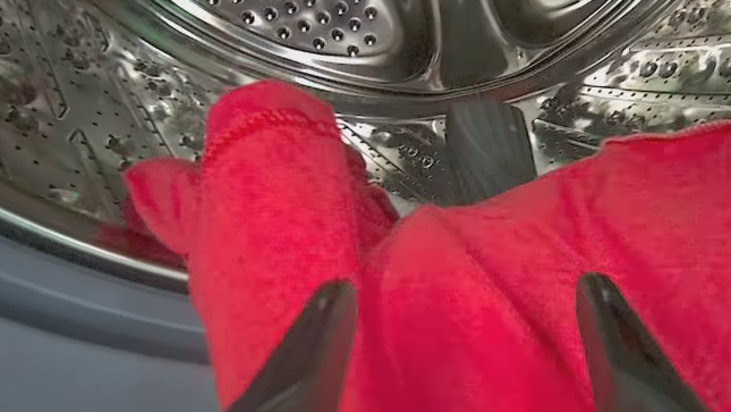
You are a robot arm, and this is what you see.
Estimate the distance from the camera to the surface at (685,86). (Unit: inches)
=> 12.6 inches
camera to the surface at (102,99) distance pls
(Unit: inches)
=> 14.2 inches
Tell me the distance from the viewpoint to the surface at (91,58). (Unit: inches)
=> 14.8 inches
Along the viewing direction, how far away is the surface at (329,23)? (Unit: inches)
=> 16.9 inches
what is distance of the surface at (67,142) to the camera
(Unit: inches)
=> 12.8 inches
